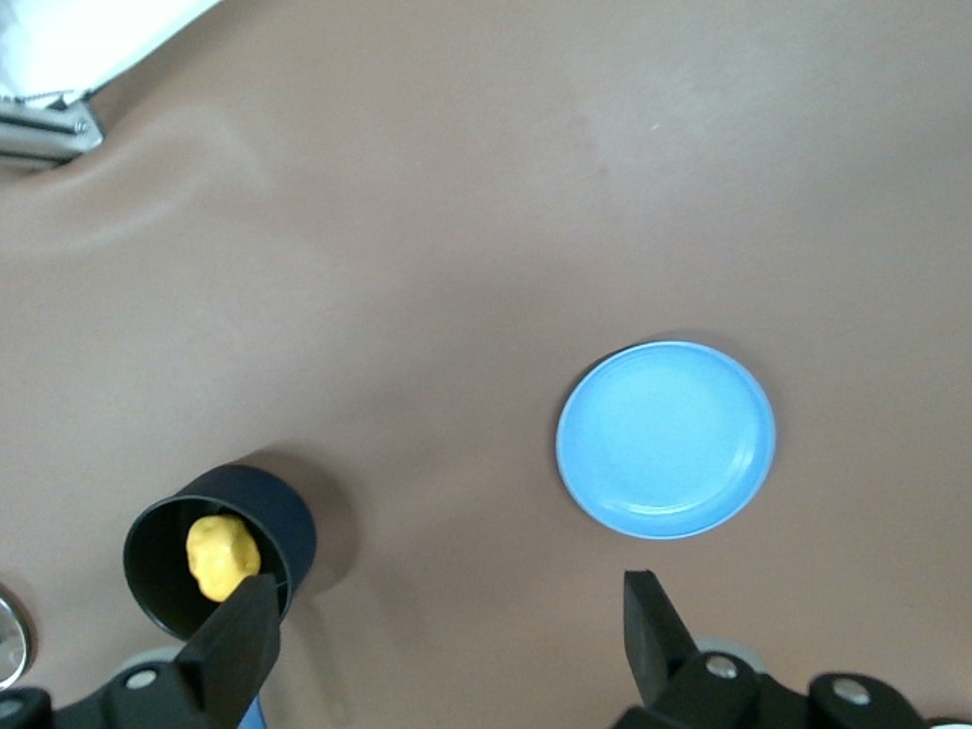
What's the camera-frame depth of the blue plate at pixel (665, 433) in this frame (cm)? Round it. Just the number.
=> 56
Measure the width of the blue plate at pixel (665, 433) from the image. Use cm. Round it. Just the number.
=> 20
